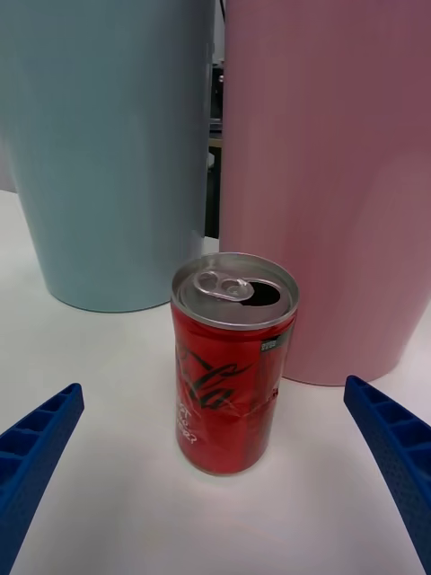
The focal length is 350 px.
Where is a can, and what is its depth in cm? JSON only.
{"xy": [233, 358], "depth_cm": 13.1}
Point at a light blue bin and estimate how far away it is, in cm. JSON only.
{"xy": [107, 153], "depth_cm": 21.4}
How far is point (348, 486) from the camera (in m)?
0.18
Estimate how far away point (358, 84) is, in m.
0.13
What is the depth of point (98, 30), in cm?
17.7
